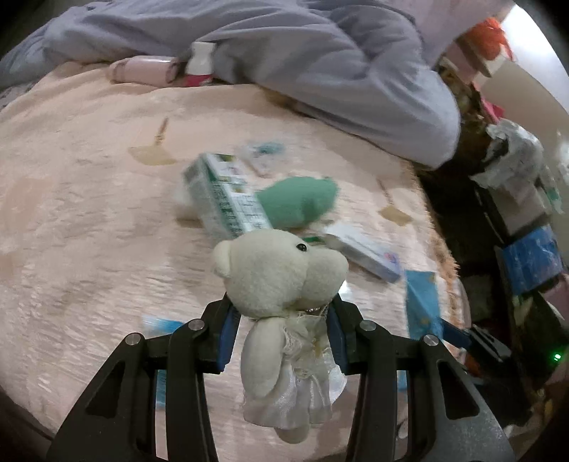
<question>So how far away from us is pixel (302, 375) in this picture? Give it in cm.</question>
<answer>around 9.0 centimetres</answer>
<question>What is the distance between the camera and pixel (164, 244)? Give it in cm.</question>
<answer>around 20.1 centimetres</answer>
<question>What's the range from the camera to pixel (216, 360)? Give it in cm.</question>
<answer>around 6.4 centimetres</answer>
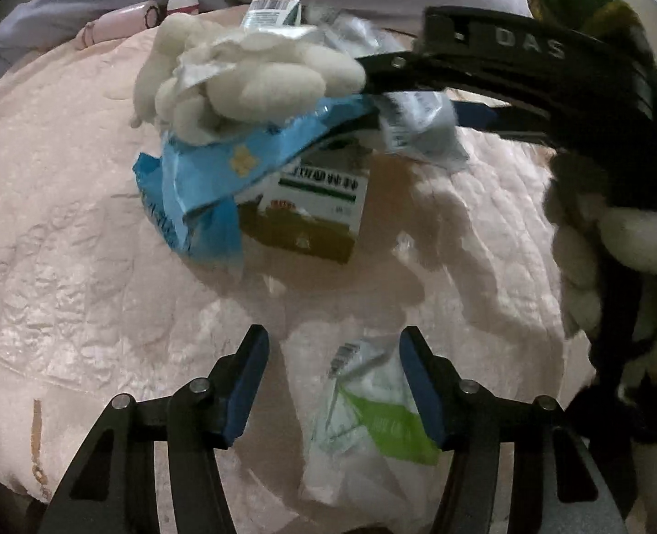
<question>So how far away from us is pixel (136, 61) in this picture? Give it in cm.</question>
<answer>around 22.0 centimetres</answer>
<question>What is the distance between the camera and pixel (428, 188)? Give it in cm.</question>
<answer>around 19.1 centimetres</answer>
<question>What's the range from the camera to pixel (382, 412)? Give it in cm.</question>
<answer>around 11.6 centimetres</answer>
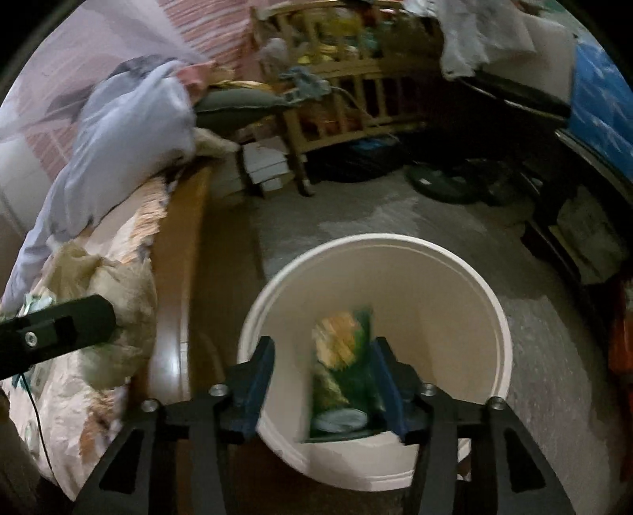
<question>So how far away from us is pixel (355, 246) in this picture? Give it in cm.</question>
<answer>around 29.2 centimetres</answer>
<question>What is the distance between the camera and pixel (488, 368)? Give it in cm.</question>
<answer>around 19.0 centimetres</answer>
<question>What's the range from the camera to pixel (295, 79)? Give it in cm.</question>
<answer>around 62.6 centimetres</answer>
